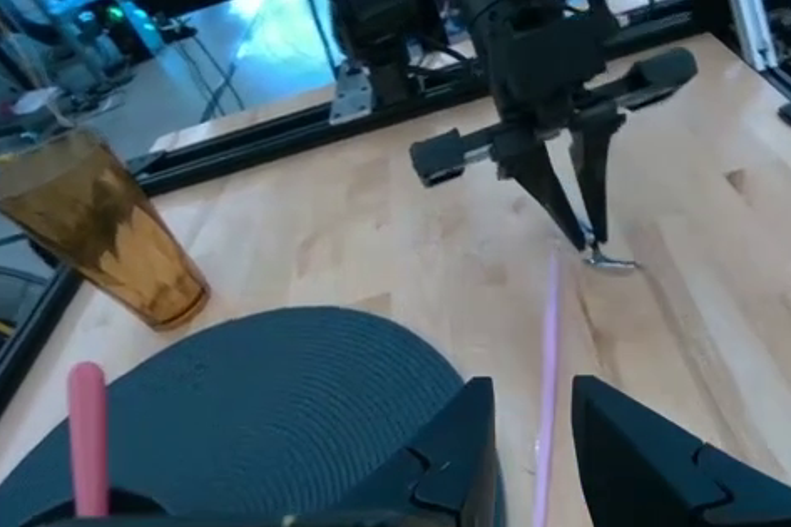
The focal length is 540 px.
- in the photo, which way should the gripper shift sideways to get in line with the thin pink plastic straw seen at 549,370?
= right
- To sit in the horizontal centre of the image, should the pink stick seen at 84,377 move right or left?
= right
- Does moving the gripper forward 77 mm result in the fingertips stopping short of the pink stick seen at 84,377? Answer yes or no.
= yes
